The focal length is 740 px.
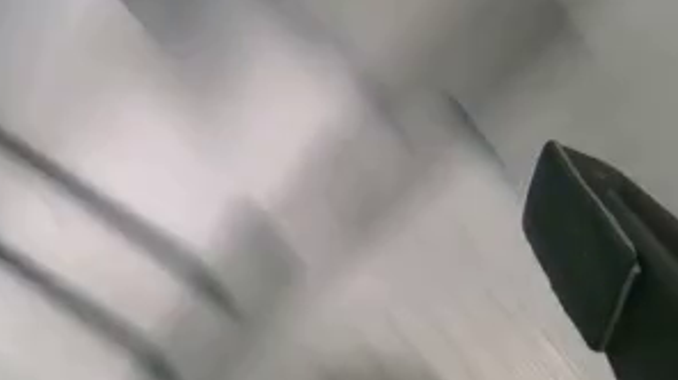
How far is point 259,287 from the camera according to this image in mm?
1117

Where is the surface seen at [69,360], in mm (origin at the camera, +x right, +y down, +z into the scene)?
(-360, 229, 953)

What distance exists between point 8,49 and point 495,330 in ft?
2.737

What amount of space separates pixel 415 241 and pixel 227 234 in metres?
0.326

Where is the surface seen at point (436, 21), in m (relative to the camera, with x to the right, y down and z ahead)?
(0.147, -0.269, 1.234)

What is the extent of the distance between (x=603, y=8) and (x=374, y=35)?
0.352m

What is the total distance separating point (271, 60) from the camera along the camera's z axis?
1.309m

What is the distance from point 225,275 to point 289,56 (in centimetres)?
44.1

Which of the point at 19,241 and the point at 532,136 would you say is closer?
the point at 19,241

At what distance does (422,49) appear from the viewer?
1284 mm

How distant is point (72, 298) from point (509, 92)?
78.3cm

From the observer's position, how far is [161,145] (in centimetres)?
114.5

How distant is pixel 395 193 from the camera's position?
1.301m

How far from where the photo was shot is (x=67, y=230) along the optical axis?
40.21 inches

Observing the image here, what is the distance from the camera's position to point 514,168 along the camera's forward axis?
141.5cm

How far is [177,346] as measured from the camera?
1017mm

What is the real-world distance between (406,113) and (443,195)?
164 mm

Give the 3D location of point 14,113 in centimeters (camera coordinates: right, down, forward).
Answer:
(-49.1, -11.8, 106.4)

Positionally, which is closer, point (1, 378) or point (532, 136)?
point (1, 378)

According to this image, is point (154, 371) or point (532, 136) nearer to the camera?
point (154, 371)

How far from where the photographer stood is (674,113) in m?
1.212
